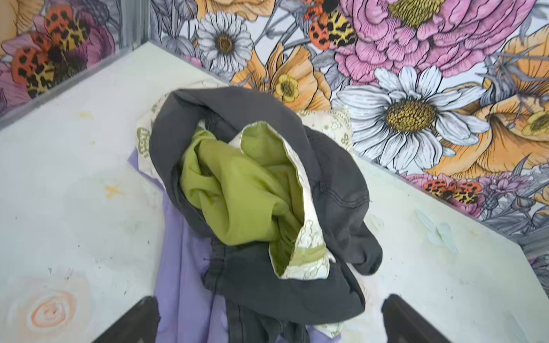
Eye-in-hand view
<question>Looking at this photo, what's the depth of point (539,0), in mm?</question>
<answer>Roughly 389 mm.</answer>
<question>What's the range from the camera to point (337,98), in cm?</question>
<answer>Roughly 55.8 cm.</answer>
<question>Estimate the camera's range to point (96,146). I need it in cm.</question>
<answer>Roughly 32.9 cm.</answer>
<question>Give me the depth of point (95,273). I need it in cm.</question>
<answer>Roughly 24.5 cm.</answer>
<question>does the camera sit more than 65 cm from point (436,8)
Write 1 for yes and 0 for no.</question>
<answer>0</answer>
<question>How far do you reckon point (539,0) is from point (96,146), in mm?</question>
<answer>Roughly 719 mm.</answer>
